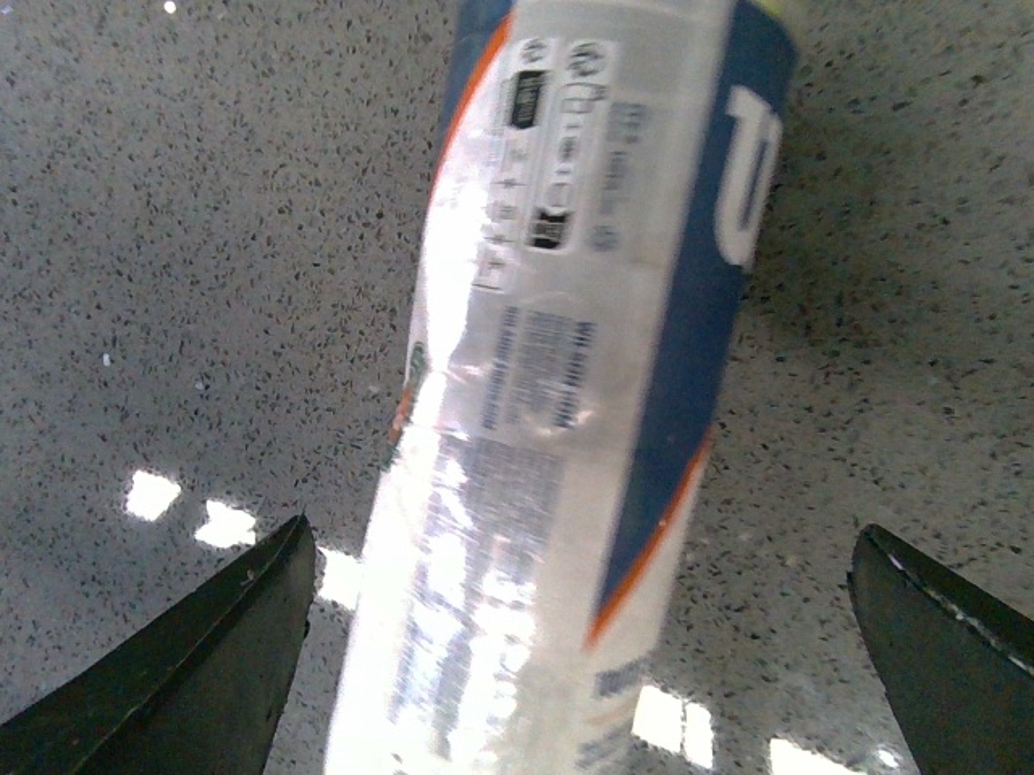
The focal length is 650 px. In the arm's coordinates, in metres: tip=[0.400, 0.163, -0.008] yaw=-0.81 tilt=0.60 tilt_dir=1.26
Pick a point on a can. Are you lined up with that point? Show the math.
Can: pixel (566, 372)
Spot straight below the gripper: (575, 532)
Error right in the picture ≈ -0.001 m
Error up in the picture ≈ 0.026 m
Picture right, in the arm's axes = (cos(yaw), sin(yaw)) = (cos(-0.81), sin(-0.81)) = (0.689, -0.724)
Picture up, in the arm's axes = (-sin(yaw), cos(yaw)) = (0.724, 0.689)
Move = error right × picture right + error up × picture up = -0.001 × (0.689, -0.724) + 0.026 × (0.724, 0.689) = (0.018, 0.019) m
Target = tip + move = (0.400, 0.163) + (0.018, 0.019) = (0.418, 0.182) m
Distance to move = √(0.018² + 0.019²) = 0.026 m
Lined up (within 0.02 m)? 0.026 ≥ 0.02, so no
